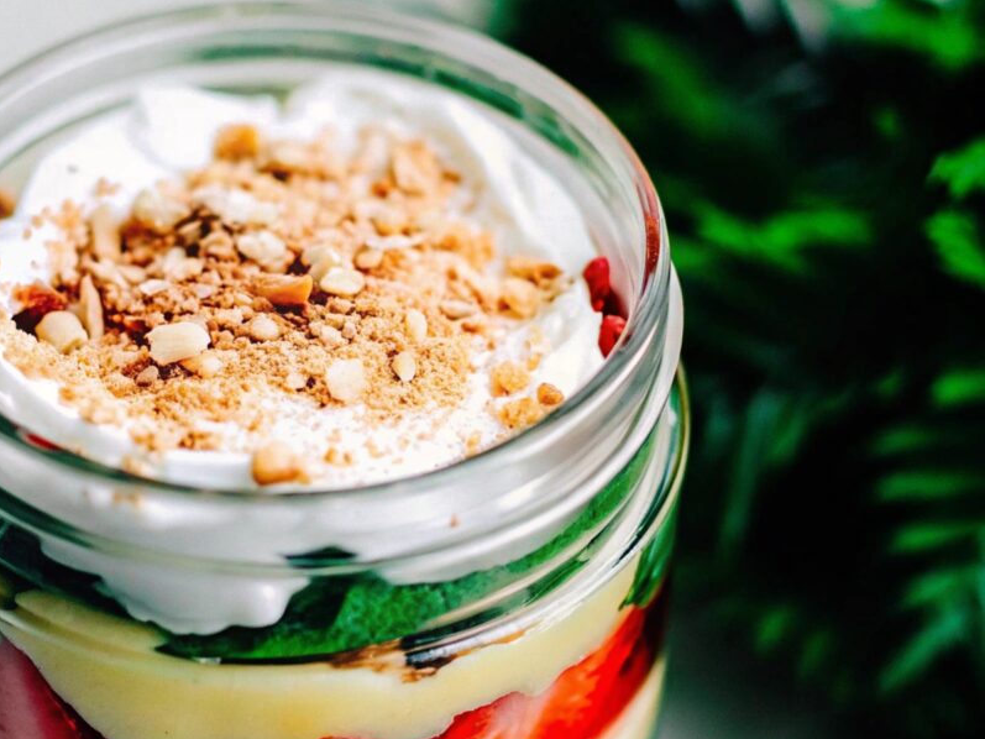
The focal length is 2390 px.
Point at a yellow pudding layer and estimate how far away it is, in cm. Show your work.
Pixel: (278, 693)
Endpoints: (50, 684), (612, 628)
Span in pixels = √((612 - 50)² + (684 - 628)²) = 565 px
Physical span ≈ 5.4 cm
Depth = focal length × physical span / span in pixels = 2390 × 5.4 / 565 = 22.8 cm
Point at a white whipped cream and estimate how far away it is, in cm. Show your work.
Pixel: (414, 439)
Endpoints: (15, 485), (556, 181)
Span in pixels = √((556 - 15)² + (485 - 181)²) = 621 px
Physical span ≈ 6.6 cm
Depth = focal length × physical span / span in pixels = 2390 × 6.6 / 621 = 25.4 cm
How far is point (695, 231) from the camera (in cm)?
30.7
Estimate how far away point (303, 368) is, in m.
0.24
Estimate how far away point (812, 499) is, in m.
0.31
